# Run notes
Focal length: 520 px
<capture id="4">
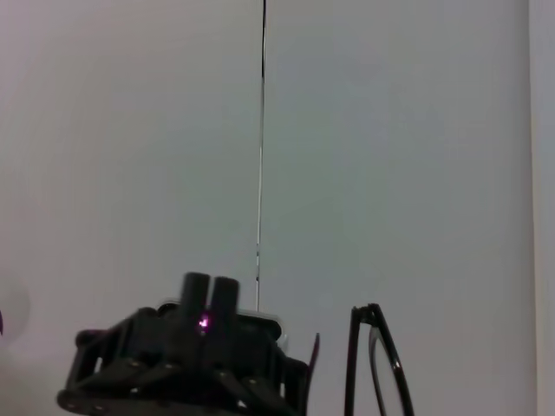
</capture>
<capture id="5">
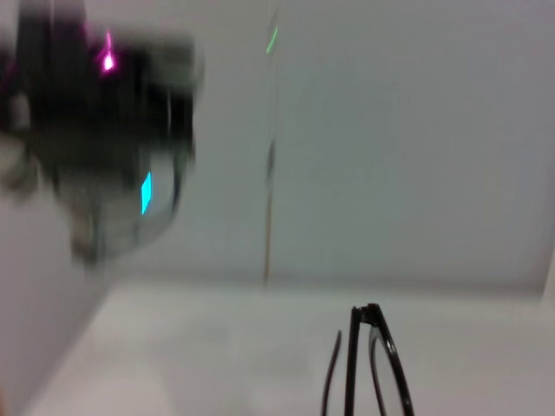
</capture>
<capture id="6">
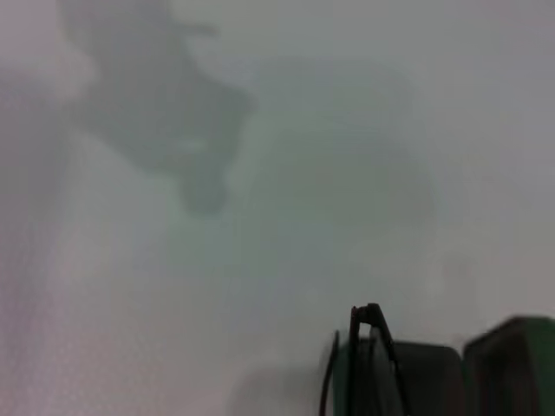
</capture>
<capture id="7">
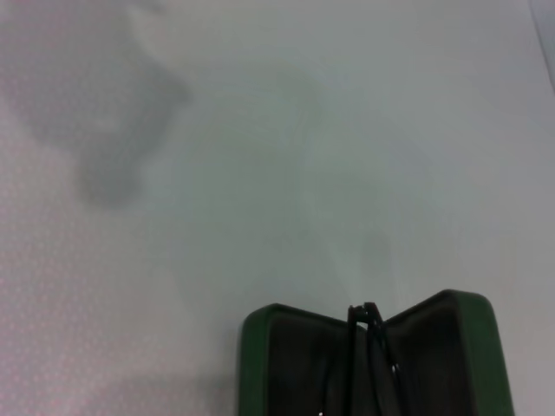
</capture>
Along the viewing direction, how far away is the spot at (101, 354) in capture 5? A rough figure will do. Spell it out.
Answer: four hundred fifty millimetres
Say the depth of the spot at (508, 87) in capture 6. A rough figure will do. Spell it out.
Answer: three hundred seventy-four millimetres
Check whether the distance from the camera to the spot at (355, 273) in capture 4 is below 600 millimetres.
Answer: no
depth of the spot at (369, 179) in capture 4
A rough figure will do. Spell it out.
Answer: seven hundred thirty-five millimetres
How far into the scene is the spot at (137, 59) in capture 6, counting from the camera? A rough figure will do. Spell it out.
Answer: two hundred sixty-two millimetres
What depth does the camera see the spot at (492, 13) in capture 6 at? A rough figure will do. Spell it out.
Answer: four hundred five millimetres
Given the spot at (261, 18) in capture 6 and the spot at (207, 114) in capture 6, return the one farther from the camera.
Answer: the spot at (261, 18) in capture 6
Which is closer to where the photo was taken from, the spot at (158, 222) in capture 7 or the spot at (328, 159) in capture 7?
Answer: the spot at (158, 222) in capture 7
